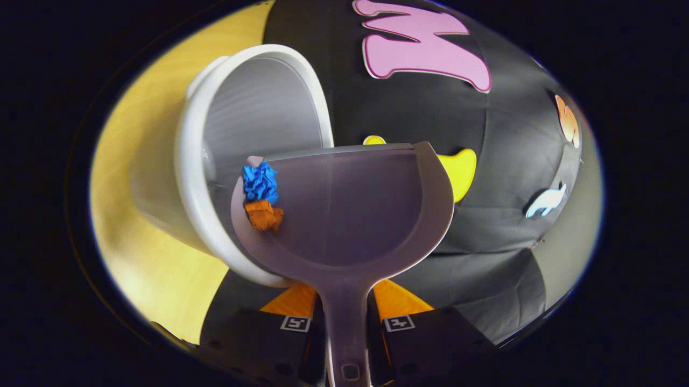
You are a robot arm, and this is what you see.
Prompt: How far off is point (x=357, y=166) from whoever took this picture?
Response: About 0.174 m

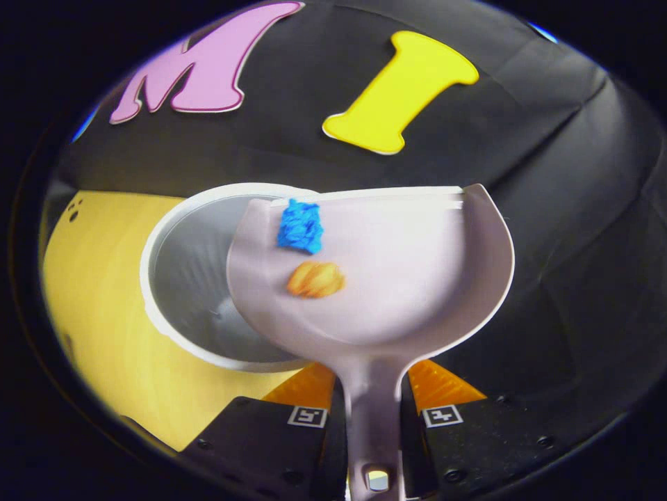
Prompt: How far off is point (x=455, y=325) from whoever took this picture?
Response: About 0.113 m

